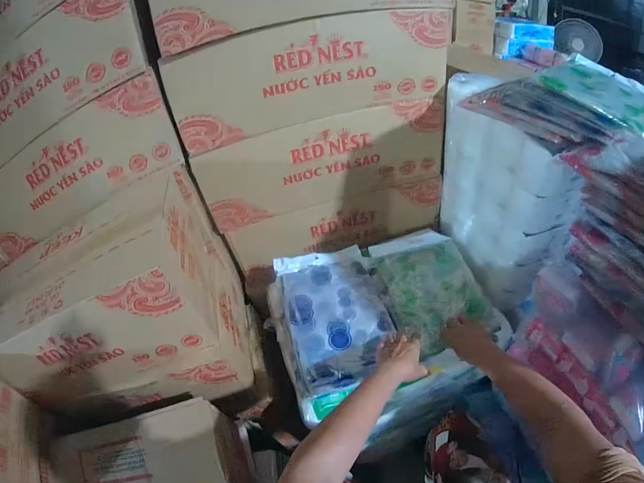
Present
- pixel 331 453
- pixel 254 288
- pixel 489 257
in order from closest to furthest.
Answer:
pixel 331 453 → pixel 489 257 → pixel 254 288

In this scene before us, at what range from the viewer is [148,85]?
1.743 feet

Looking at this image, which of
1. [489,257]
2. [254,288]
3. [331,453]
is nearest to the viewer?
[331,453]

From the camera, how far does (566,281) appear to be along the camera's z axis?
0.418m

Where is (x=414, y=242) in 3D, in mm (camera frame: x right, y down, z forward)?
(241, 1, 844)

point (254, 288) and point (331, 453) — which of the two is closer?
point (331, 453)

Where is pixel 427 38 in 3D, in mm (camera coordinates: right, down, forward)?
(197, -429, 574)

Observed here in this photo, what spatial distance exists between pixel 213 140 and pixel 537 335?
2.346 feet

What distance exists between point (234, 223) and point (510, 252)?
2.073 feet

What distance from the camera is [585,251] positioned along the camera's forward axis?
1.280 feet

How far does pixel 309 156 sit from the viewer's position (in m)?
0.722

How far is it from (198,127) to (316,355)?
512 mm

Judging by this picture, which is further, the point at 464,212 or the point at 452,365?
the point at 464,212

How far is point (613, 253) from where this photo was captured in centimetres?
34.2

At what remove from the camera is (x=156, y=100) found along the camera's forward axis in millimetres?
548

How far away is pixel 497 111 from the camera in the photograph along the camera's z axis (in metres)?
0.479

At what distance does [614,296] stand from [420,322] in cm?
40.2

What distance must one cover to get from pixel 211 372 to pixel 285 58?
600 millimetres

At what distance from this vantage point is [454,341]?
0.546 m

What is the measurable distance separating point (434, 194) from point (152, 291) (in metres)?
0.727

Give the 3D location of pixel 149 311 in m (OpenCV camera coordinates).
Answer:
(-0.271, 0.100, 0.460)

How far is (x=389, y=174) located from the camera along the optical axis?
797 mm

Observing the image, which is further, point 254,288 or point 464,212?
point 254,288
